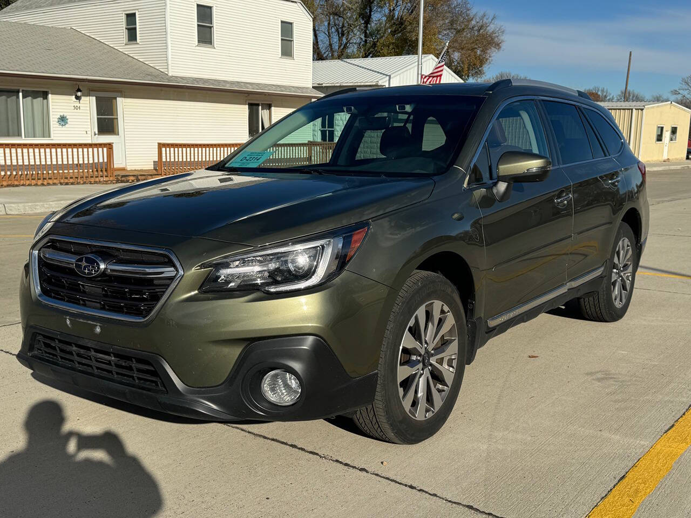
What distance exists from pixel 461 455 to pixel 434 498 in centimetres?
46

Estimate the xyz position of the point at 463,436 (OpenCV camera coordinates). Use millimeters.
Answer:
(616, 925, 3799)

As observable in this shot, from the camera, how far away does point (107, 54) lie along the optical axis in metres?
25.0

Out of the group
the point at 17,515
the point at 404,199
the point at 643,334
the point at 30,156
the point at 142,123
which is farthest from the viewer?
the point at 142,123

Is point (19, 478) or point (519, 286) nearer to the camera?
point (19, 478)

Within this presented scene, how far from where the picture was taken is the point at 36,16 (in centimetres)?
2875

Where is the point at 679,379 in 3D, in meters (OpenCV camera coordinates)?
(2.14, 0.78, 4.70)

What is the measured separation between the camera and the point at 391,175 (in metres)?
4.09

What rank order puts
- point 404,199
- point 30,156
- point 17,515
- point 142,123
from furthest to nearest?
point 142,123
point 30,156
point 404,199
point 17,515

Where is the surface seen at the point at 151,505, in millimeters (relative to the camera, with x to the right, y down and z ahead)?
(-816, 1039, 3080)

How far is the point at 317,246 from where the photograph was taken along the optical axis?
312 cm

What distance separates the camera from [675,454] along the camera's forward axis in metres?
3.60

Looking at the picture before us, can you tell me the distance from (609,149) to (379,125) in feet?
7.11

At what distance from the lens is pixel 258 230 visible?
3.17m

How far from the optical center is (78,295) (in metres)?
3.36

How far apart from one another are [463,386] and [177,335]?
210 centimetres

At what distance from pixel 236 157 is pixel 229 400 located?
2.36 metres

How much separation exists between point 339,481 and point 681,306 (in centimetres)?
459

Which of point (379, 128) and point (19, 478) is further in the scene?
point (379, 128)

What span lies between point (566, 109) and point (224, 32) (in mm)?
23388

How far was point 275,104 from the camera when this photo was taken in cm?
2964

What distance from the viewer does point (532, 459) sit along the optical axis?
3.54 m

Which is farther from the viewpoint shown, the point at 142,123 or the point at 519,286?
the point at 142,123
